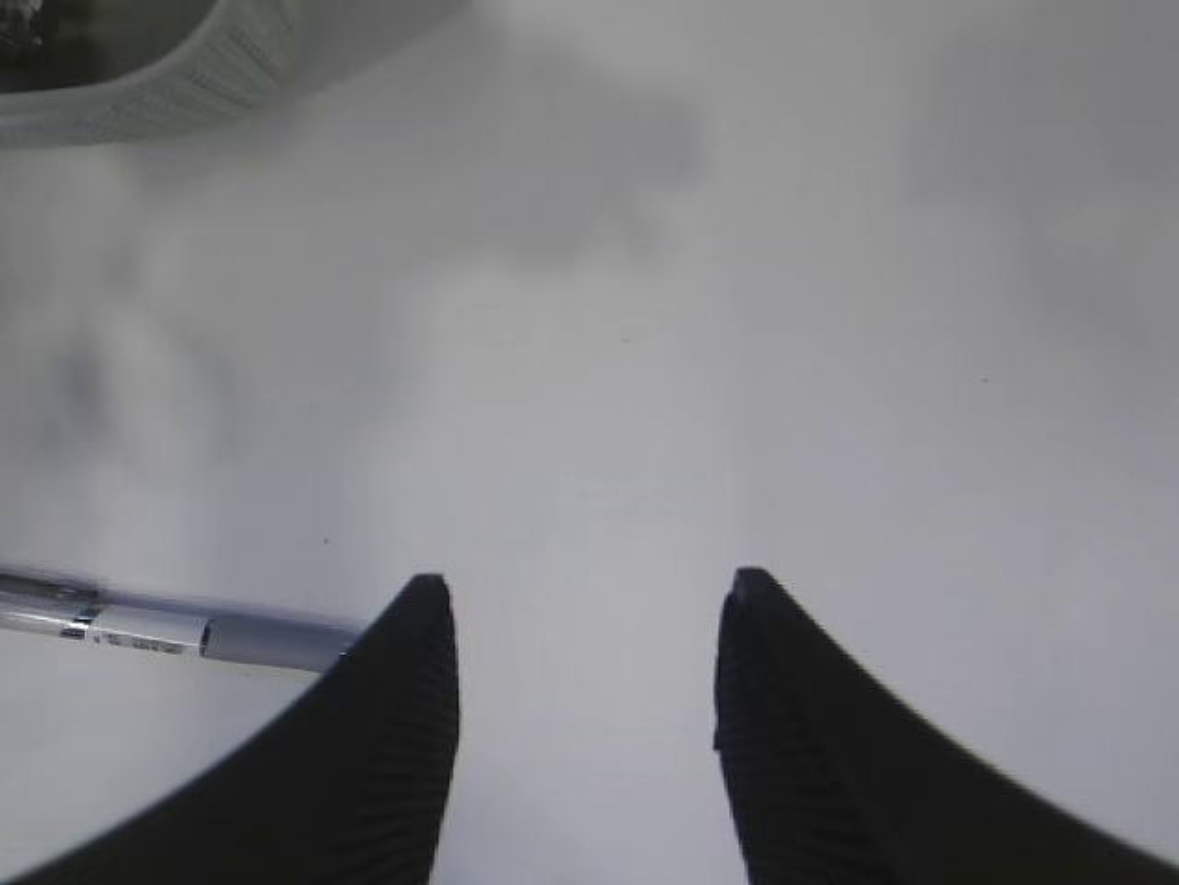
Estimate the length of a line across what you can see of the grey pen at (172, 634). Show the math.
True size ≈ 1.6 cm
Edges: (169, 653), (179, 601)
Apparent size = √((179 − 169)² + (653 − 601)²) = 53 px
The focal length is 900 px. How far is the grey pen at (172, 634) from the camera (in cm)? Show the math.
Depth = focal length × true size / apparent size = 900 × 1.6 / 53 = 27.2 cm
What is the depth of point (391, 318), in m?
0.275
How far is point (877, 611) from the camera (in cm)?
29.5
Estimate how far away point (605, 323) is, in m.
0.280
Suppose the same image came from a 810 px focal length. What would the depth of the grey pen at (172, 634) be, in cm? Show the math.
Depth = focal length × true size / apparent size = 810 × 1.6 / 53 = 24.5 cm
